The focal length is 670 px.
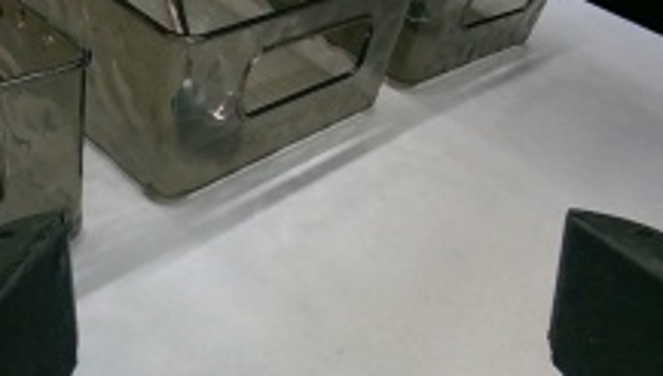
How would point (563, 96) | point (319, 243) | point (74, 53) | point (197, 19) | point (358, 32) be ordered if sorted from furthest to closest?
1. point (563, 96)
2. point (197, 19)
3. point (358, 32)
4. point (319, 243)
5. point (74, 53)

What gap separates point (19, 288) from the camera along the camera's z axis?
76 mm

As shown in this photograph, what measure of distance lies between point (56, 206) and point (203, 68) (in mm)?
70

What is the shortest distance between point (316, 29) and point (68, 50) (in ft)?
0.349

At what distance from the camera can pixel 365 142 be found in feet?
1.114

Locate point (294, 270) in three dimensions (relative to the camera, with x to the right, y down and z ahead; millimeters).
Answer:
(-15, 32, 258)

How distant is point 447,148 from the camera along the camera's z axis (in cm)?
35.3

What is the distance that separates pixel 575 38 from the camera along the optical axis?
1.682 ft

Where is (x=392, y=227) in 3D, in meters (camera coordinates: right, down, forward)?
(0.026, 0.017, 0.293)

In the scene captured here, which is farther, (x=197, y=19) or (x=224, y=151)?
(x=197, y=19)

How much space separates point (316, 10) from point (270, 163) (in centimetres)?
7.5

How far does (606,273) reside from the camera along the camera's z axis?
0.093 meters

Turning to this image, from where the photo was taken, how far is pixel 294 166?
30.9cm

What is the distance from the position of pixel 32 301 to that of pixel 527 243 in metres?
0.260

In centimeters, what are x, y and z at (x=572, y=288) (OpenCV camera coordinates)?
(3.5, 1.5, 10.1)

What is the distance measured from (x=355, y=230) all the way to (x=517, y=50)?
0.244 meters

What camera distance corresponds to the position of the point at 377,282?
264 mm

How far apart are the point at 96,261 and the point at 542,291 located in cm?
18.0

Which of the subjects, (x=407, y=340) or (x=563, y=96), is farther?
(x=563, y=96)

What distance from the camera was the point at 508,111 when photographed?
0.400m

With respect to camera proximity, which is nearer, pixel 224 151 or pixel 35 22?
pixel 35 22

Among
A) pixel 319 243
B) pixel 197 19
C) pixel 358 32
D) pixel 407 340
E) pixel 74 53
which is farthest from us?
pixel 197 19

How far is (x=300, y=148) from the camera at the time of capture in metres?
0.321
